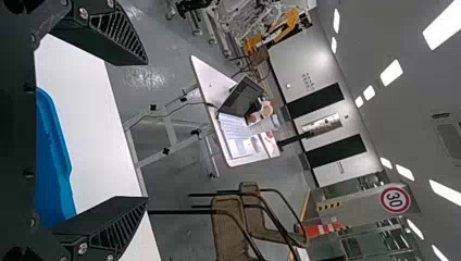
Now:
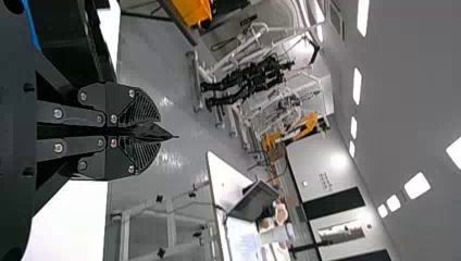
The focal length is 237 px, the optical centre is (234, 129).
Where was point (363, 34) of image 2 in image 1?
out of view
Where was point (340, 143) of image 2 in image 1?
[323, 39]
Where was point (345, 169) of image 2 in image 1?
[326, 66]
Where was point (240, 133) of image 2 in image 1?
[220, 39]
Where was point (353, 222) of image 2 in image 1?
[333, 115]
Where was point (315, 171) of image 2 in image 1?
[298, 72]
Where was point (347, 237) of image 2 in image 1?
[327, 128]
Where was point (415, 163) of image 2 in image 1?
[392, 50]
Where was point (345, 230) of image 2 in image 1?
[325, 123]
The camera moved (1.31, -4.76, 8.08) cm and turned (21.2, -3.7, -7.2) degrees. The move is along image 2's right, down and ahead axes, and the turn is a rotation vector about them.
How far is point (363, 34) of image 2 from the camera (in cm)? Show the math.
In image 1: out of view, so can't triangulate
Estimated depth ≈ 404.7 cm
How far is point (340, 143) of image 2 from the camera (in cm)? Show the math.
In image 1: (323, 39)
Lens distortion: small
Without the rotation = (323, 39) rotated by (-21.2, 3.7, 7.2) degrees = (340, 142)
Shift in y = 142 − 143 = -1 px, too small to triangulate
Estimated depth ≈ 831.5 cm
